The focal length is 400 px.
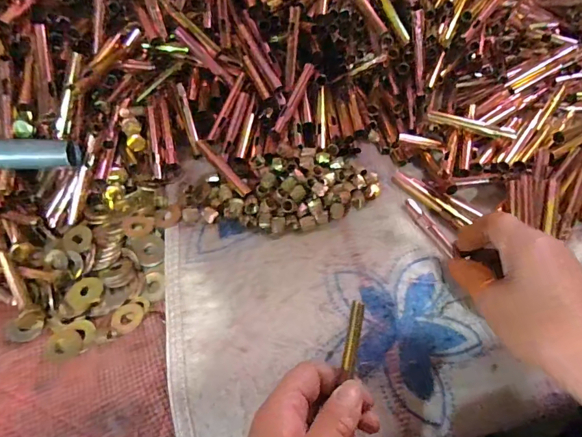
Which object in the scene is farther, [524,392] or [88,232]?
[88,232]

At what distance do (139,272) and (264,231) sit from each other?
106 millimetres

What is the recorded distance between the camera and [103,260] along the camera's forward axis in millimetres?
337

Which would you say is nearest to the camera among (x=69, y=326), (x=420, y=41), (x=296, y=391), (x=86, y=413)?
(x=296, y=391)

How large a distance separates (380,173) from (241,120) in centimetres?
14.5

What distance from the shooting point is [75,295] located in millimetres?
326

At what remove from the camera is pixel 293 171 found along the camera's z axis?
0.36m

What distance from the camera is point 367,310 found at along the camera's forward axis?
0.963 ft

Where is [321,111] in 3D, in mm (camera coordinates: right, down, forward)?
(31, -106, 398)

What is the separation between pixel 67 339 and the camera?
1.005ft

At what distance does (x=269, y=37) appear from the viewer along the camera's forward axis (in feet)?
1.36

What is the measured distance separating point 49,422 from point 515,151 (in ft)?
1.38

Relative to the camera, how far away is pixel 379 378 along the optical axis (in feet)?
0.92

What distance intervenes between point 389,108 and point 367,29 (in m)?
0.09

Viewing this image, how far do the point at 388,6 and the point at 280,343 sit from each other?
0.36 m

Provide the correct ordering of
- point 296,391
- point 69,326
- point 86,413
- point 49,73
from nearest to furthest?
point 296,391 → point 86,413 → point 69,326 → point 49,73

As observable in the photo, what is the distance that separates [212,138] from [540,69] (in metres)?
0.36

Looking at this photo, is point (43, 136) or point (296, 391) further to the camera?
point (43, 136)

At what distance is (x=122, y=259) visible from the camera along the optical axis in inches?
13.33

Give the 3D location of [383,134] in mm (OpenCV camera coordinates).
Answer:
(96, -87, 412)

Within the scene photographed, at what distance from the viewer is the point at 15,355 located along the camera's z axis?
0.30 metres

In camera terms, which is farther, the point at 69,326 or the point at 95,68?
the point at 95,68

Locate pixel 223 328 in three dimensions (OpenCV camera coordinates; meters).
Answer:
(-0.048, 0.079, 0.294)
